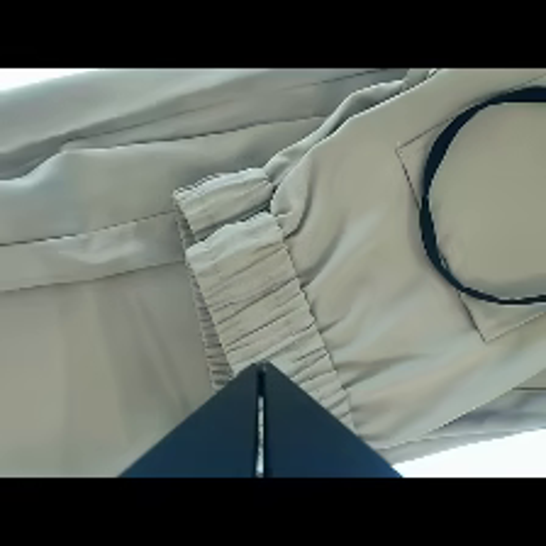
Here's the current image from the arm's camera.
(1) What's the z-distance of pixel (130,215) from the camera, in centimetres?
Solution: 36.2 cm, roughly.
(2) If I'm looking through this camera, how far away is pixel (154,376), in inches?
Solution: I'd estimate 14.4 in.
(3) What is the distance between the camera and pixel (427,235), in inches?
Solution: I'd say 13.2 in.
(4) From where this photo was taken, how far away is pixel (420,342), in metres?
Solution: 0.336 m from the camera.
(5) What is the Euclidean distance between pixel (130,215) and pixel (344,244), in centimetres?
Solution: Best guess: 13.2 cm.
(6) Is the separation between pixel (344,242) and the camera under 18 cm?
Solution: No.
